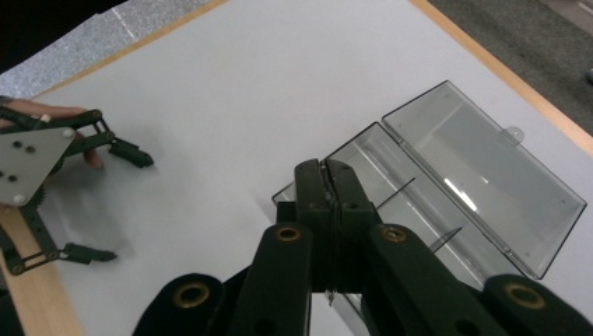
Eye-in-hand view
<question>Camera-to-point (390,167) range, in metres?</question>
<answer>0.310 metres from the camera.</answer>
<question>Can you tell me which is farther away, the pale grey mat seen at (231,91) or point (41,164)?</question>
<answer>Probably the pale grey mat seen at (231,91).</answer>
<question>For this image, determine the depth of point (133,270). Use metres.</question>
<answer>0.287 metres, roughly.</answer>
<question>Now find how far point (133,270) is from the pale grey mat seen at (231,91). Use metres.</question>
<answer>About 0.213 metres, straight-line.</answer>
<question>Depth reading at point (463,188), in metres?</question>
<answer>About 0.307 metres from the camera.</answer>
<question>I want to know how far point (469,98) is from the camera. Use metres.</question>
<answer>Depth: 0.340 metres.</answer>
